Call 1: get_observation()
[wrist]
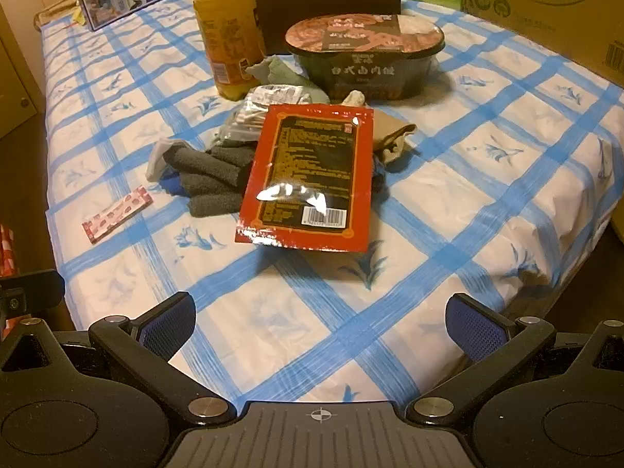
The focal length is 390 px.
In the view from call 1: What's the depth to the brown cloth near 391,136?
0.404 metres.

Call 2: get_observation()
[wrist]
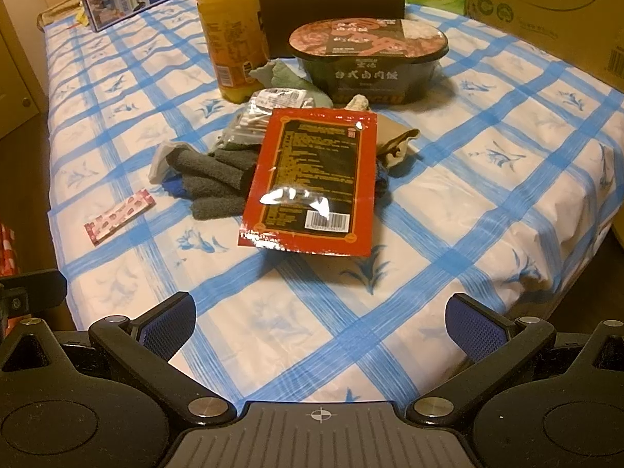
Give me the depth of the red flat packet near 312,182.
0.342 metres.

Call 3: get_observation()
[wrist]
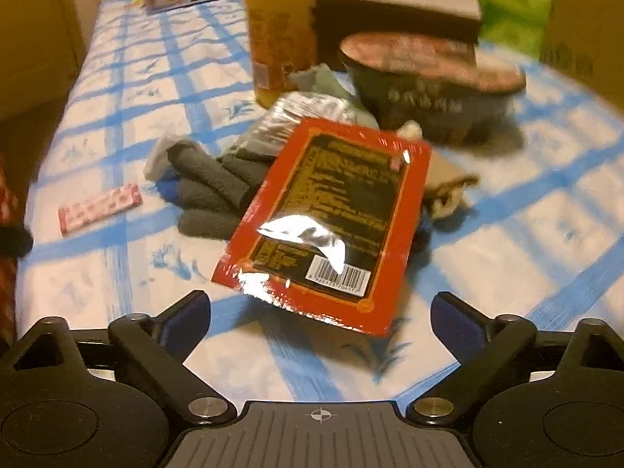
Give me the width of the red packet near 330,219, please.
0.109 metres.

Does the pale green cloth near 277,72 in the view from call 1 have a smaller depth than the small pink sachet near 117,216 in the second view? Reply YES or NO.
NO.

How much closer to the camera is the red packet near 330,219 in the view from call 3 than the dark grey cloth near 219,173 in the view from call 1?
0.142 metres.

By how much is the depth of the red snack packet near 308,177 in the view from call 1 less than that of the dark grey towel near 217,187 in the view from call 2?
0.058 metres.

